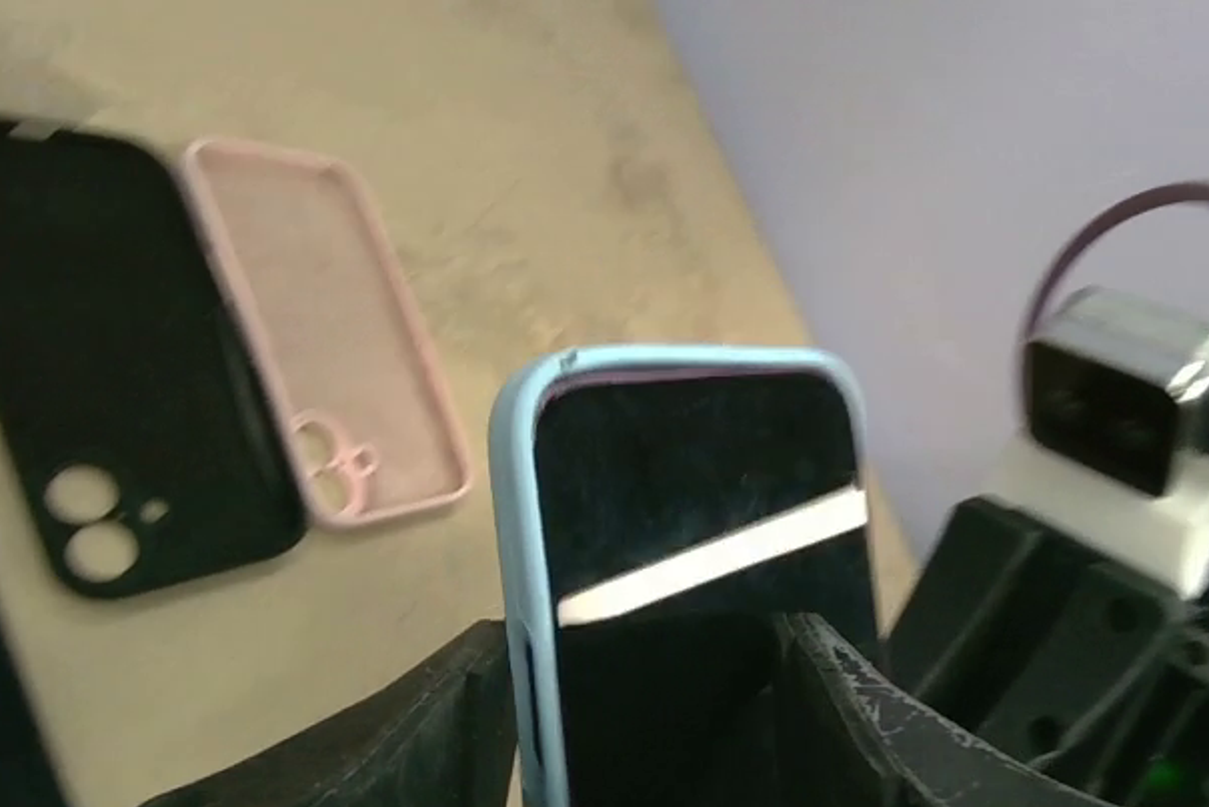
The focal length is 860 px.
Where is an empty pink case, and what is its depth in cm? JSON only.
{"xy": [325, 339], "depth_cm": 32.9}
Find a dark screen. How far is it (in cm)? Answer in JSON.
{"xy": [693, 521], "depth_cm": 13.2}
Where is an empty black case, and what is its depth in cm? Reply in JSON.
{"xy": [95, 401], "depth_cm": 25.4}
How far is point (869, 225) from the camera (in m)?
0.689
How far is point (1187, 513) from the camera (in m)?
0.209
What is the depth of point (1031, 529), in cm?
21.6
